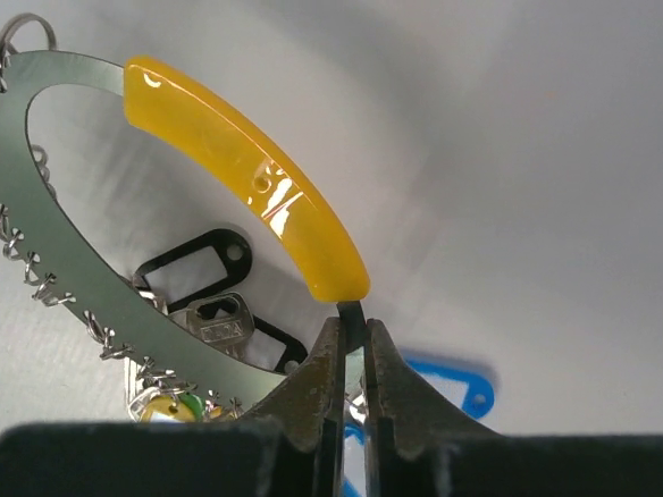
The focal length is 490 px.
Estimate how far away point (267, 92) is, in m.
0.17
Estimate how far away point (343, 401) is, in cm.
8.7
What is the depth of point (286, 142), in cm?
17.8
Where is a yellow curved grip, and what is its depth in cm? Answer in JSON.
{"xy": [171, 107], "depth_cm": 11.6}
